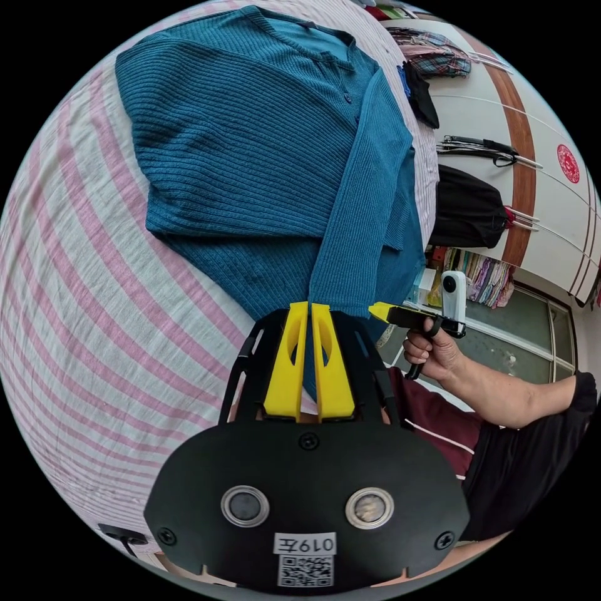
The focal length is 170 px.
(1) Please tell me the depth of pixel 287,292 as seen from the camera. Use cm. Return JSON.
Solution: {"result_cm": 18.5}
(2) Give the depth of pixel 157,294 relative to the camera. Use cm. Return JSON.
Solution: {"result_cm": 10.6}
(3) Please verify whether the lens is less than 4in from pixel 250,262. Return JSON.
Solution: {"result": false}
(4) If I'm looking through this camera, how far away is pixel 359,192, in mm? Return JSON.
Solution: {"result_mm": 202}
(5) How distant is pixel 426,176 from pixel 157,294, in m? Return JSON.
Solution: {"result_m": 0.828}
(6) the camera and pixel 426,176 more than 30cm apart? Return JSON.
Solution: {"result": true}
